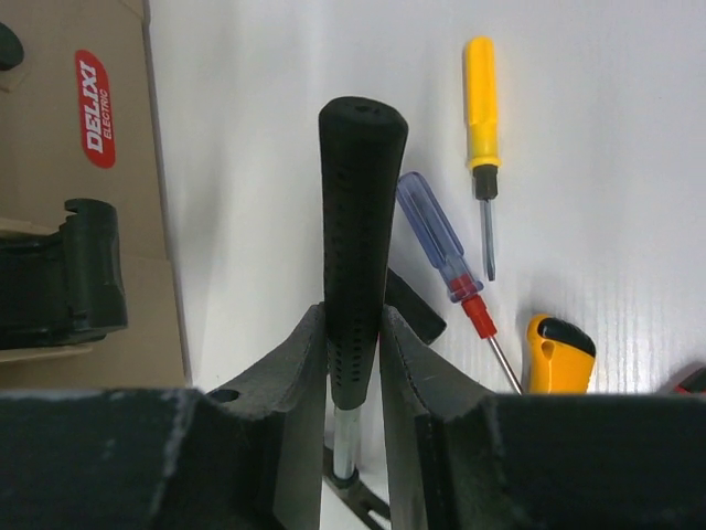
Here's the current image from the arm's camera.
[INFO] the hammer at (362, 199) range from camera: 11 cm.
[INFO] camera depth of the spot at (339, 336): 15 cm.
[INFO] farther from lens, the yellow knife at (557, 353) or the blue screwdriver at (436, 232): The blue screwdriver.
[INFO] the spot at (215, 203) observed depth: 31 cm.
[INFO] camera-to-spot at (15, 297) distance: 18 cm.
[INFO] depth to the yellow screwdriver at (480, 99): 25 cm.
